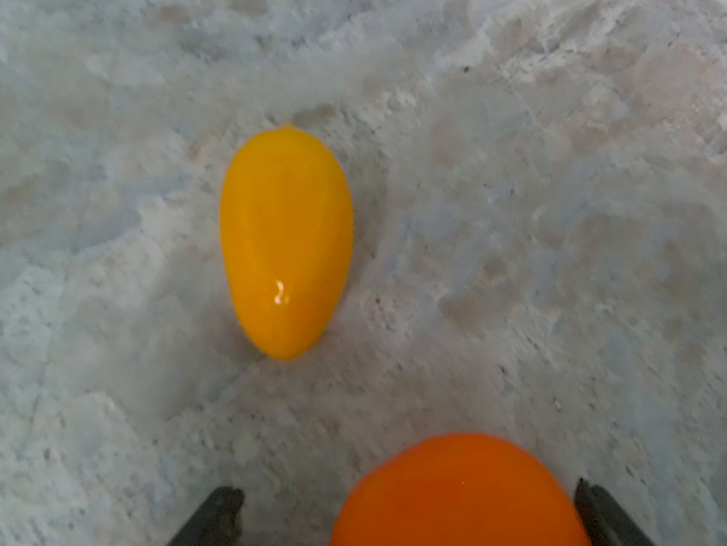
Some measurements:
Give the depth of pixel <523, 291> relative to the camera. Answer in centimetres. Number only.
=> 10.8
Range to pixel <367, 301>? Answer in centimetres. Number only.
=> 10.8
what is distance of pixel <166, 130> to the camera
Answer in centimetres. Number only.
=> 11.2
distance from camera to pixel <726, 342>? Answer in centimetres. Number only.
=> 10.7
